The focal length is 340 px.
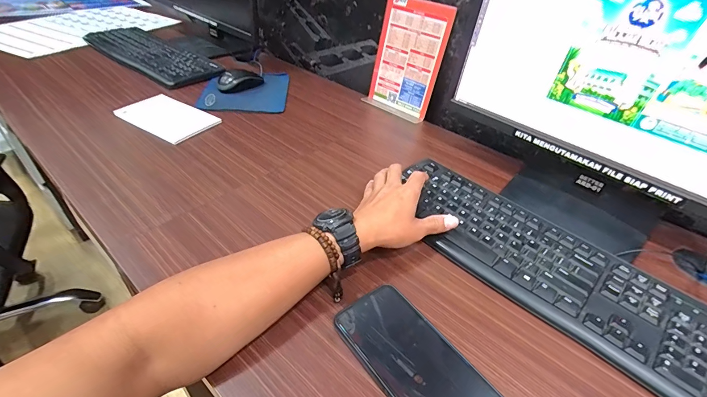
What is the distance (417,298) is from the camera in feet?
1.25

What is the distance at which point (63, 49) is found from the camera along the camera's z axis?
0.98 metres

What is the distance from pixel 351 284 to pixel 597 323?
25.9 cm

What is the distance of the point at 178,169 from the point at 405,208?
0.35 meters

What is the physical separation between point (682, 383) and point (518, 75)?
406 millimetres

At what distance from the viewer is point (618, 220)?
50.8 centimetres

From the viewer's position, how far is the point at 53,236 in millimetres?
1337

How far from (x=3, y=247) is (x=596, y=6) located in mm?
1154

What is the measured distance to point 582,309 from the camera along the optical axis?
0.37 m

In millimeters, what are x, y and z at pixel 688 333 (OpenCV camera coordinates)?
(342, 138, 353)

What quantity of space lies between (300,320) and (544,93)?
17.77 inches

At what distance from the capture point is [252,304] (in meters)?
0.30

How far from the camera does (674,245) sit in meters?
0.48

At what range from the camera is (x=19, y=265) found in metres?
0.77

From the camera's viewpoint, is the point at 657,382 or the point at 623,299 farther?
the point at 623,299

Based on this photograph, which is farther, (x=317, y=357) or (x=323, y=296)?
(x=323, y=296)

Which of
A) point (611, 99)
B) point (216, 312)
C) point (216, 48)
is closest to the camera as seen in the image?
point (216, 312)

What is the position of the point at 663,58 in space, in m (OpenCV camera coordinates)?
(0.349, -0.158, 0.396)

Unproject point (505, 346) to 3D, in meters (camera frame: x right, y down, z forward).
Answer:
(0.153, 0.151, 0.346)

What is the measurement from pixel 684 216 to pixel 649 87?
262 mm

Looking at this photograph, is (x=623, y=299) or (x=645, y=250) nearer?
(x=623, y=299)

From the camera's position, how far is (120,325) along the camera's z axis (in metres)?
0.26

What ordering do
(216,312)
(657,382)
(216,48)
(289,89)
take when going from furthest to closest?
(216,48) > (289,89) > (657,382) > (216,312)
